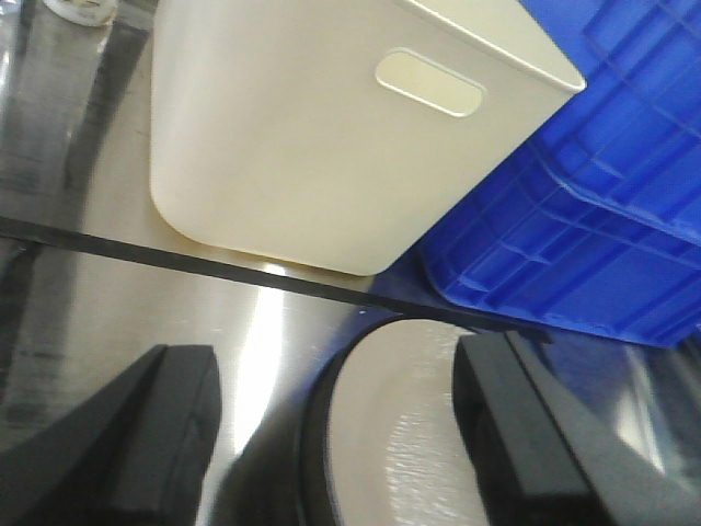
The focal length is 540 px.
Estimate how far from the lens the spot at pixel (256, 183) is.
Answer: roughly 13.7in
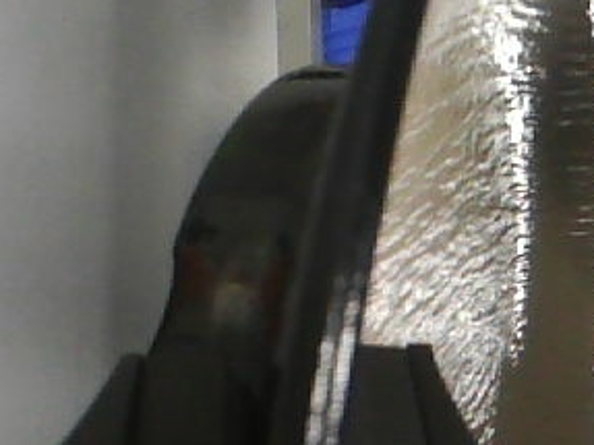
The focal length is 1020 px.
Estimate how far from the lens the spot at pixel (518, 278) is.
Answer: roughly 8.5in
